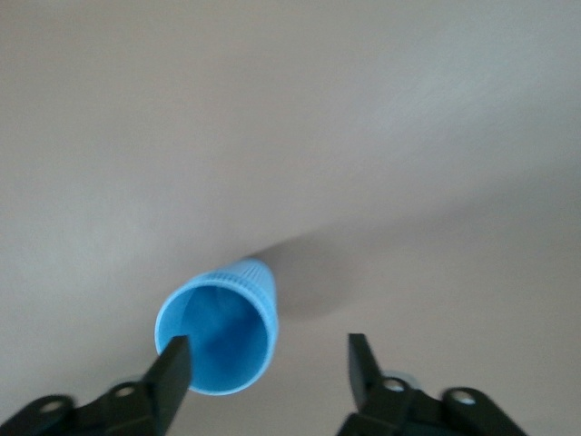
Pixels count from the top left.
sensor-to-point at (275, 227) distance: 356 mm.
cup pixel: (219, 331)
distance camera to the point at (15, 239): 378 mm.
